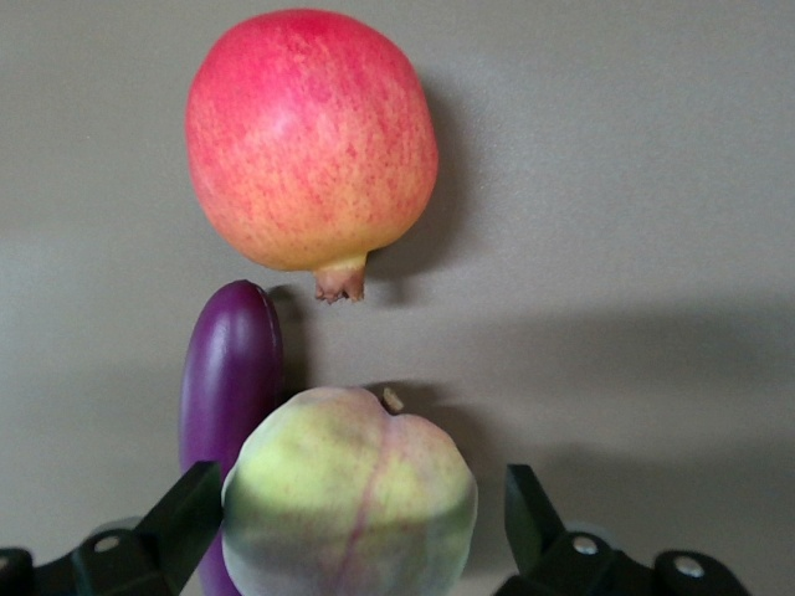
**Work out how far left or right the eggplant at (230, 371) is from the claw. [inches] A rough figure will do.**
2 in left

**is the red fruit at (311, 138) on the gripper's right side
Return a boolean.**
false

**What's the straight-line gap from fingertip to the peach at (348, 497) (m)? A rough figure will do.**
0.04 m

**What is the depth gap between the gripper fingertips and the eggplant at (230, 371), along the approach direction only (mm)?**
7 mm

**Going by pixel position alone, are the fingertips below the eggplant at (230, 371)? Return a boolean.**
true

